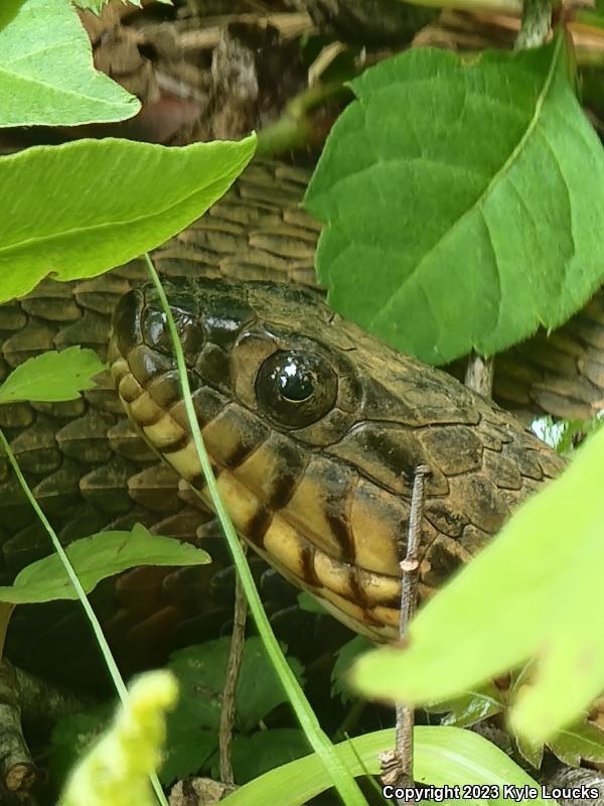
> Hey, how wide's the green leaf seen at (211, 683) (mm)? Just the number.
11
